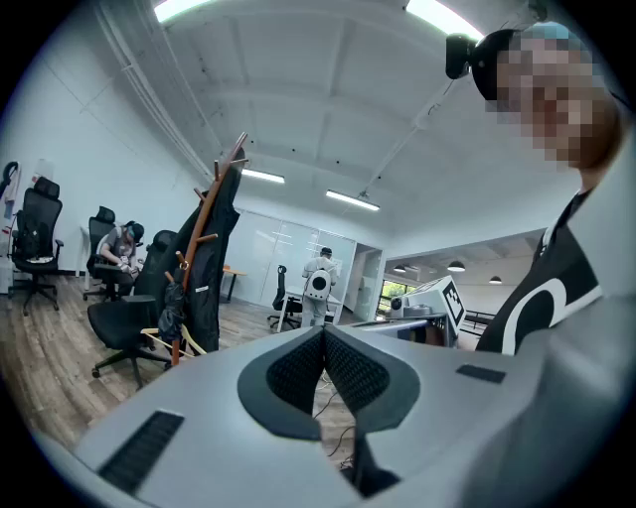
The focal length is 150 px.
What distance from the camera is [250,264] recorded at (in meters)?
3.828

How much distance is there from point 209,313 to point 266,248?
11.669 feet

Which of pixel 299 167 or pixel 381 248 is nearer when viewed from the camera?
pixel 299 167

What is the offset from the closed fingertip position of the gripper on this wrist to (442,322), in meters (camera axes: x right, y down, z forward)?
(0.149, 0.036, 0.041)

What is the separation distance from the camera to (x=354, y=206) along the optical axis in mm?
4410

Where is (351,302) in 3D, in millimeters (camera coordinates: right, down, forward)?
(1046, 1634, 4837)

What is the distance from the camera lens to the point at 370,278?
4614 mm

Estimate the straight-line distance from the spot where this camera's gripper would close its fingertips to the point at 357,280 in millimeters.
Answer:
5051

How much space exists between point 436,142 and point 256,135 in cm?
376.0

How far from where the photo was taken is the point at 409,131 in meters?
1.990

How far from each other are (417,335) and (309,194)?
4.639 metres

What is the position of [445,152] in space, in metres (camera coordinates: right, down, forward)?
(2.399, -1.942, 2.035)

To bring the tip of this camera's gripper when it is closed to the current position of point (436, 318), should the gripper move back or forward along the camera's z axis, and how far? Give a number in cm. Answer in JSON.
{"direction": "forward", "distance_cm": 4.3}

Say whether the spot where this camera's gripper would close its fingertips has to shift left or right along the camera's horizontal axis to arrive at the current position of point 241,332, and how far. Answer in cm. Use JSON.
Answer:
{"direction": "left", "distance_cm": 119.3}

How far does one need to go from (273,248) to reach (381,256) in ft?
10.484

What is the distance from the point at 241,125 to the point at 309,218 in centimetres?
294.3

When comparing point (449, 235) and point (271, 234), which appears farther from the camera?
point (271, 234)

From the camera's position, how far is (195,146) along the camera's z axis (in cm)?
240.7

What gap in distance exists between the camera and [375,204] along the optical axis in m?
3.192

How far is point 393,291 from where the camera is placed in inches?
178.06

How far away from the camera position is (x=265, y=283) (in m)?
3.826

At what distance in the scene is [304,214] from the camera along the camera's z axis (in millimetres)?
4278

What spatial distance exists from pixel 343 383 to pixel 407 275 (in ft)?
17.849

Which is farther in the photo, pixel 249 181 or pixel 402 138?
pixel 249 181

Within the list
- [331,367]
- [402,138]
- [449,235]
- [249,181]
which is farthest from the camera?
[249,181]

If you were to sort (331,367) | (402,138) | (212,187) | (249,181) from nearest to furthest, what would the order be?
(331,367)
(212,187)
(402,138)
(249,181)

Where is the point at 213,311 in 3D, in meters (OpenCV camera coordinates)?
(-0.498, 0.270, 0.590)
